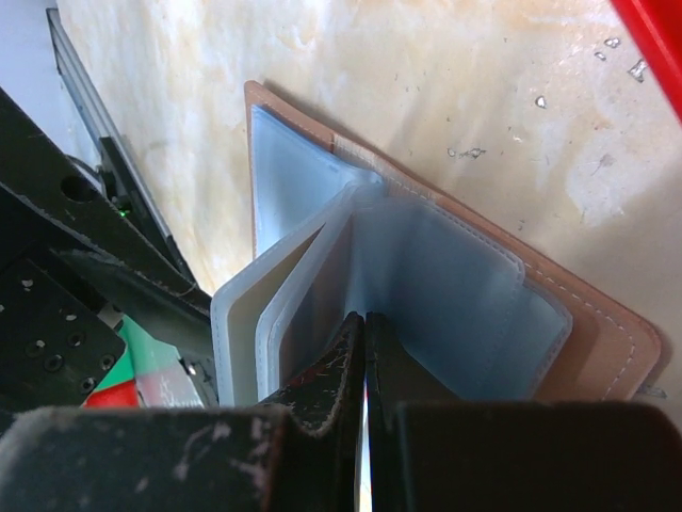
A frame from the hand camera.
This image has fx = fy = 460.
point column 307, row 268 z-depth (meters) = 0.118
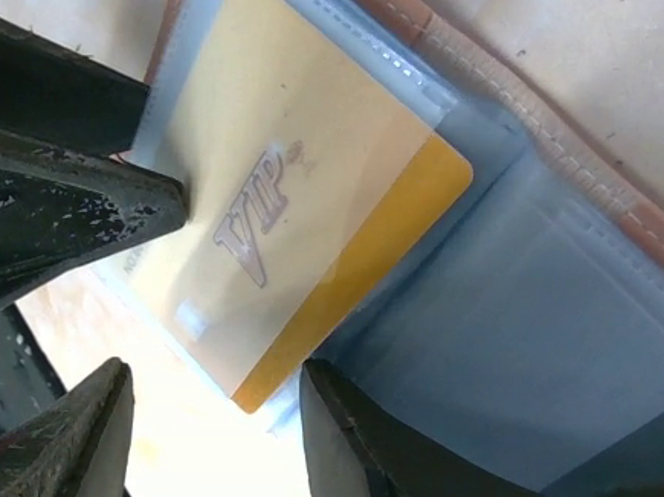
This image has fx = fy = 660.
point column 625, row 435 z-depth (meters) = 0.112
